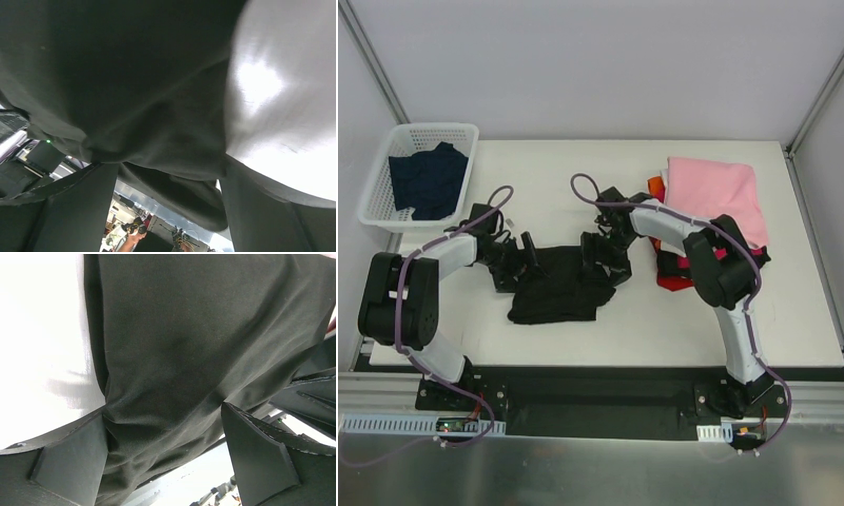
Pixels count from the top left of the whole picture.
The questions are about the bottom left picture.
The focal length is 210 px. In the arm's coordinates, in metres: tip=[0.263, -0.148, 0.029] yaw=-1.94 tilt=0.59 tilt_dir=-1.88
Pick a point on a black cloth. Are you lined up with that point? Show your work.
Black cloth: at (200, 348)
Where the gripper would land: (166, 407)
Offset right in the image ≈ 0.021 m
Offset up in the image ≈ 0.048 m
Image right, in the arm's axes = (cos(yaw), sin(yaw)) = (cos(-1.94), sin(-1.94)) = (-0.361, -0.933)
Image up, in the arm's axes = (-sin(yaw), cos(yaw)) = (0.933, -0.361)
Move = offset right × image right + offset up × image up = 0.021 × (-0.361, -0.933) + 0.048 × (0.933, -0.361) = (0.037, -0.037) m
New position = tip + move = (0.263, -0.148) + (0.037, -0.037) = (0.300, -0.185) m
Distance to move = √(0.037² + (-0.037)²) = 0.052 m
Lined up (within 0.02 m)? 0.052 ≥ 0.02, so no
